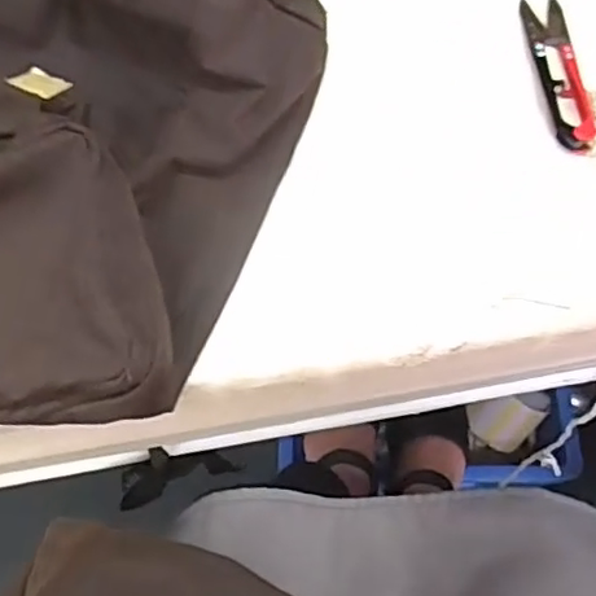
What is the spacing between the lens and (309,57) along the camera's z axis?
36.2 cm

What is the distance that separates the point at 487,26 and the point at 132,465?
0.295m

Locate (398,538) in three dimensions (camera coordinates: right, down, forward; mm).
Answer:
(63, 151, 475)

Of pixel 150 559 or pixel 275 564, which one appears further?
pixel 275 564

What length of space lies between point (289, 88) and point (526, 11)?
0.144 metres

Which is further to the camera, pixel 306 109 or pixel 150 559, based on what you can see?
pixel 306 109

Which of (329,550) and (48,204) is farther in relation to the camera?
(329,550)

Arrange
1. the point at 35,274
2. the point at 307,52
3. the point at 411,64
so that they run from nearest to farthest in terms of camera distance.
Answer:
the point at 35,274 → the point at 307,52 → the point at 411,64

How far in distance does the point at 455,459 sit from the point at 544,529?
1.093 ft

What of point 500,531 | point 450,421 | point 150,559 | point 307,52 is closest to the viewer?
point 150,559

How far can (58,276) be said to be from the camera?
262 millimetres

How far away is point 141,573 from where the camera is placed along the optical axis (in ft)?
1.041

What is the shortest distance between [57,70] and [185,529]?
238 mm

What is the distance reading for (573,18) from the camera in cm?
40.1

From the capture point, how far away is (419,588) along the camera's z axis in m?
0.457

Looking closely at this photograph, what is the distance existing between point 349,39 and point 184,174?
0.139m

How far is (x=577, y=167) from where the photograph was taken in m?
0.355

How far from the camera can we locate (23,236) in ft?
0.867

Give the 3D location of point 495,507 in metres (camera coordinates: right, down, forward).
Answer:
(0.118, 0.125, 0.451)

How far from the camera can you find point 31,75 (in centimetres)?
33.6

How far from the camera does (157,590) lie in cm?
31.2

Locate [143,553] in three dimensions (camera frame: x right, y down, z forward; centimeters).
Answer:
(-6.7, 11.0, 32.5)

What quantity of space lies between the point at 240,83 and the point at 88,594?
22.7cm
